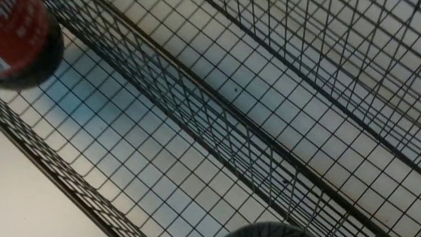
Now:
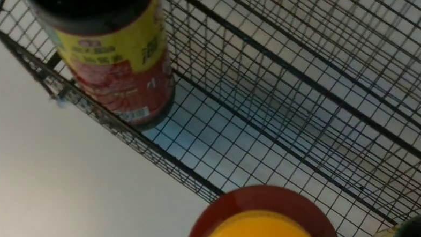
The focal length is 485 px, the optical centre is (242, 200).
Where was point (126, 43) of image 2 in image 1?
out of view
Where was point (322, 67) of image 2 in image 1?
[256, 42]
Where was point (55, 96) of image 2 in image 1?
out of view
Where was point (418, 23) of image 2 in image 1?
out of view
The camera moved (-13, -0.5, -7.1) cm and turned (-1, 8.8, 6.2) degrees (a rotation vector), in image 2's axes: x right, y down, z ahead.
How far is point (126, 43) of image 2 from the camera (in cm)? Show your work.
In image 1: out of view, so can't triangulate
Depth ≈ 25.2 cm
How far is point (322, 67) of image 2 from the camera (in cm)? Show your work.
In image 1: (256, 42)
Lens distortion: small
With the camera's turn undone = (256, 42) rotated by (1, -8.8, -6.2) degrees = (163, 34)
Parallax in x = 163 − 322 = -159 px
Pixels from centre = 163 − 242 = -79 px
Depth = (focal length × move right − pixels from centre × move ahead) ÷ parallax = (485 × (-13) − (-79) × (-7.1)) ÷ (-159) = (-6305 − 560.9) ÷ (-159) = -6865.9 ÷ (-159) = 43.2 cm
